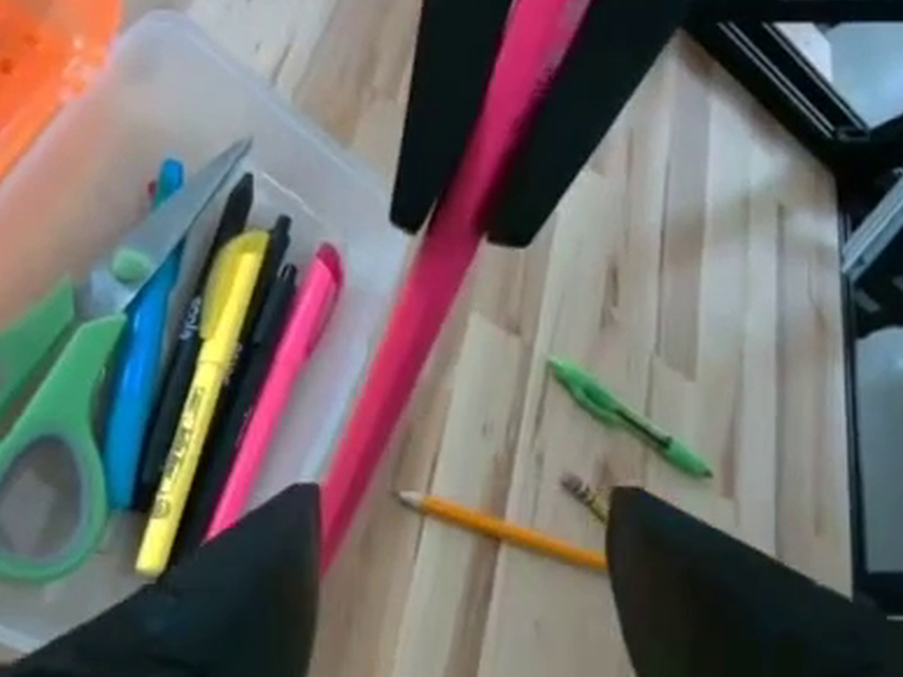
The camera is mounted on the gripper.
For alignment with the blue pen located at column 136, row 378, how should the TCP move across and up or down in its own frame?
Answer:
left by 4.1 inches, down by 1.1 inches
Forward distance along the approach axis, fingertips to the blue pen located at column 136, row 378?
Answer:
5.8 inches
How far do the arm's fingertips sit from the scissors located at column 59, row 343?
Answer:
7.4 inches
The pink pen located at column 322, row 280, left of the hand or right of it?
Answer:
left
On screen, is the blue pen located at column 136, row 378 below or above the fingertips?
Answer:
above
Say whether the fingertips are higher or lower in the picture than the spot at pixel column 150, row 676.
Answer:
higher
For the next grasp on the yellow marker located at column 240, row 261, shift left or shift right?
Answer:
left
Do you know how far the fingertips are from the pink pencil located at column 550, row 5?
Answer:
2.7 inches
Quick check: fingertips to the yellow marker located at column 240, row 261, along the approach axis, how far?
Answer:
7.6 inches
